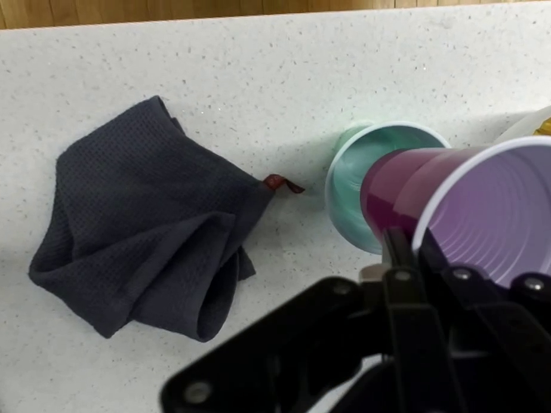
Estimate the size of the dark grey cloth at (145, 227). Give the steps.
Real size ≈ 18.0 cm
Edge pixels: (57, 159), (232, 295)
Size in the image = √((232 - 57)² + (295 - 159)²) = 222 px
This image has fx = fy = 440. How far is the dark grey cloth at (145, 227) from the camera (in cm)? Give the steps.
Depth = focal length × real size / size in the image = 440 × 18.0 / 222 = 35.7 cm
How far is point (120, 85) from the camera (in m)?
0.362
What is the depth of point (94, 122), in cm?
36.9
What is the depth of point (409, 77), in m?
0.381
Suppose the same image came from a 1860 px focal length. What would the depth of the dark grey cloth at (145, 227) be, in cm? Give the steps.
Depth = focal length × real size / size in the image = 1860 × 18.0 / 222 = 150.8 cm
